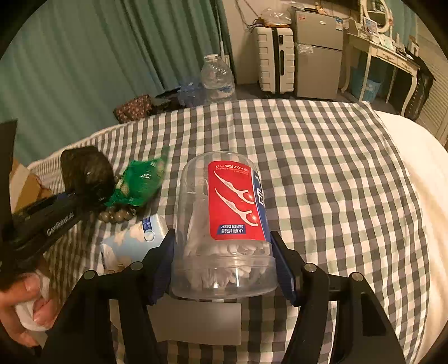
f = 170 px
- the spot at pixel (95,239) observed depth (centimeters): 14.8
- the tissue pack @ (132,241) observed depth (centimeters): 12.1
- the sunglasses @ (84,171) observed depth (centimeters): 11.4
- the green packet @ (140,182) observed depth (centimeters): 14.4
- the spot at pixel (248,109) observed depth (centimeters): 19.2
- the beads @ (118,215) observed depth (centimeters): 14.8
